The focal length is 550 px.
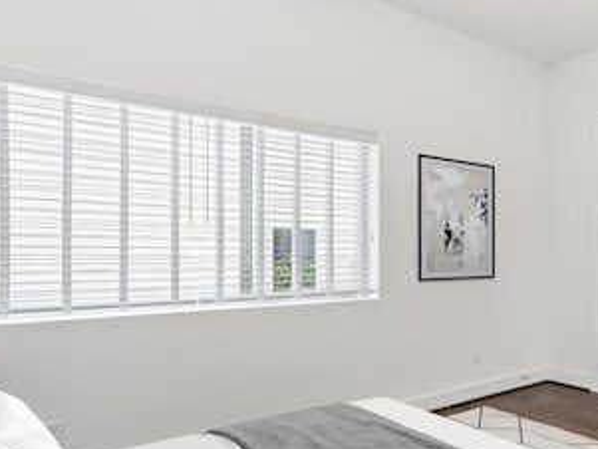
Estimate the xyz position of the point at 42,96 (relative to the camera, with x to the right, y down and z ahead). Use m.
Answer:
(-1.14, -0.58, 3.01)

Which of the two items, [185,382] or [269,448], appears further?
[185,382]

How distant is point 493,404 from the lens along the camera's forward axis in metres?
4.08

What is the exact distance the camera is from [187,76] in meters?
3.28

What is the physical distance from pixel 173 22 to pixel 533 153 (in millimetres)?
3134

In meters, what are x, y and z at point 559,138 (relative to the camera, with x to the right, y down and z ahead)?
(2.39, -0.81, 4.80)

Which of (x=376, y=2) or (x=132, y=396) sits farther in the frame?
(x=376, y=2)

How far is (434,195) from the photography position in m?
4.10

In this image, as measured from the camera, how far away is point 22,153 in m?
2.95

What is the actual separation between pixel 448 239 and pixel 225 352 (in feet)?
6.20

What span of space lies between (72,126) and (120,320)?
0.98 m

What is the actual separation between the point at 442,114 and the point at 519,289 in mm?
1683

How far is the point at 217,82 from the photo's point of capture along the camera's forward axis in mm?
3359

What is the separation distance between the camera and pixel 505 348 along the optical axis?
445 centimetres

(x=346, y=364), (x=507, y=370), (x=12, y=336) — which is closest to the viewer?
(x=12, y=336)

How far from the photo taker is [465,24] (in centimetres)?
421

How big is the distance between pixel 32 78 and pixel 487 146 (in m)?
3.11

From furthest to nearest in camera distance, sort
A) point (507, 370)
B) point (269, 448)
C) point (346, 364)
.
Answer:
1. point (507, 370)
2. point (346, 364)
3. point (269, 448)

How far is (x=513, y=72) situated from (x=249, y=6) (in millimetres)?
2413

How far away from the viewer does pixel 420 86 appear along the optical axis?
13.5 feet

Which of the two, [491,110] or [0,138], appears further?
[491,110]

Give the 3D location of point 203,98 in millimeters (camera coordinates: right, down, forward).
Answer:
(-473, -674, 3311)

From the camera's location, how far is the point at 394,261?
3.90 meters
